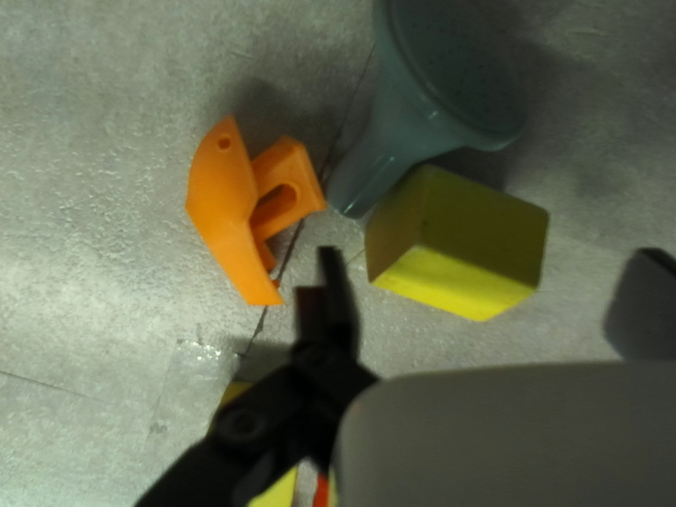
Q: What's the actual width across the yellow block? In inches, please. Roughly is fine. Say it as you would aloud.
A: two inches
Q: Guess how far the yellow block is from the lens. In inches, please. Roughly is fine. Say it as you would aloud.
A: five inches
